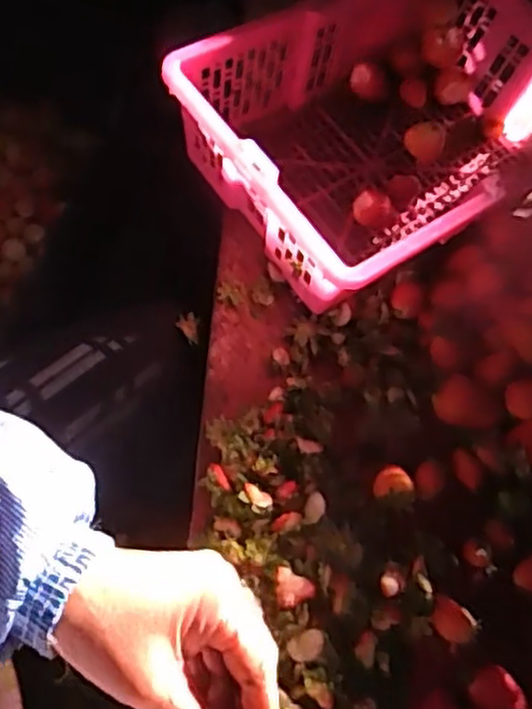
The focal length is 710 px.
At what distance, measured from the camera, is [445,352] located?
0.487 metres

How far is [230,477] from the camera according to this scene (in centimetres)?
44.1

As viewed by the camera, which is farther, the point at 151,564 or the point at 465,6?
the point at 465,6

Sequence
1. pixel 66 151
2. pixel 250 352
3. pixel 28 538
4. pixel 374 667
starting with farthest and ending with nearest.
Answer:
pixel 66 151 → pixel 250 352 → pixel 374 667 → pixel 28 538

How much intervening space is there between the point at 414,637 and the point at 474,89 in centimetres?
43.2

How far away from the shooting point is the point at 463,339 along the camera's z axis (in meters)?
0.491

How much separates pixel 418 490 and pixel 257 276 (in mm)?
178

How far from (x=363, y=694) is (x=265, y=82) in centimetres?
41.9

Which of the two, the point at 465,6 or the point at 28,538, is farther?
the point at 465,6

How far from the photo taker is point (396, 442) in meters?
0.480

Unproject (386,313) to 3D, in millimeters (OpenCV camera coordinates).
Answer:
(80, -31, 496)

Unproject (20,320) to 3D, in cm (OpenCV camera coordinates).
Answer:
(-27.8, -4.0, 77.2)

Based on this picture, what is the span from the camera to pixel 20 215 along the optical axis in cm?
78.0

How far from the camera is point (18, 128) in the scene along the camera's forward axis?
0.845 meters

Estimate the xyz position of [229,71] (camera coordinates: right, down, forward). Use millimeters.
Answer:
(-27, -206, 494)

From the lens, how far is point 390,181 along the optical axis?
0.551m

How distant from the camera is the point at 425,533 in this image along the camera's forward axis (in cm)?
44.5

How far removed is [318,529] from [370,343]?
0.135 meters

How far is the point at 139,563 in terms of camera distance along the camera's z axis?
12.38 inches

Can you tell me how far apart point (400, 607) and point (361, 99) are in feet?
1.276

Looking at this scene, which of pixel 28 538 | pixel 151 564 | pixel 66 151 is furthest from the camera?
pixel 66 151

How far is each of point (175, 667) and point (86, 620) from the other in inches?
1.61
